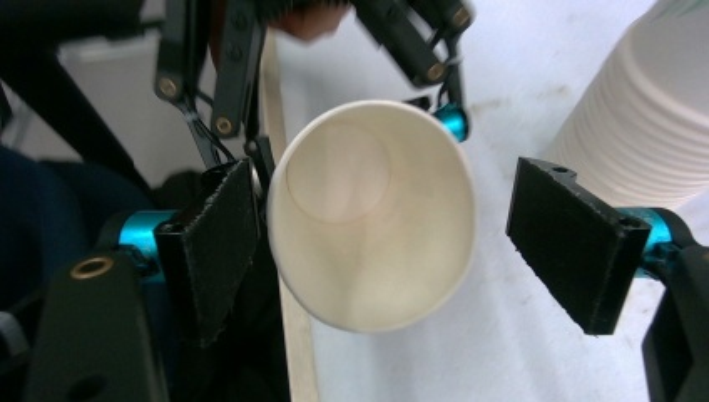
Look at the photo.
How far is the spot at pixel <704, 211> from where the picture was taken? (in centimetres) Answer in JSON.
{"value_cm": 21.9}
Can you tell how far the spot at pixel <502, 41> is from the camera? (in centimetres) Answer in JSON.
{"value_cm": 29.9}
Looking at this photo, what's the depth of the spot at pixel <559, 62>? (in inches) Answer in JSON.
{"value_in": 11.2}
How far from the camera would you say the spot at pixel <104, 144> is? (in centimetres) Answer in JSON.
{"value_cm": 43.5}
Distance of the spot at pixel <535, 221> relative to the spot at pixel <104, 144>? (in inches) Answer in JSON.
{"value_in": 19.4}
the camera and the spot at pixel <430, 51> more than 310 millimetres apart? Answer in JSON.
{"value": false}
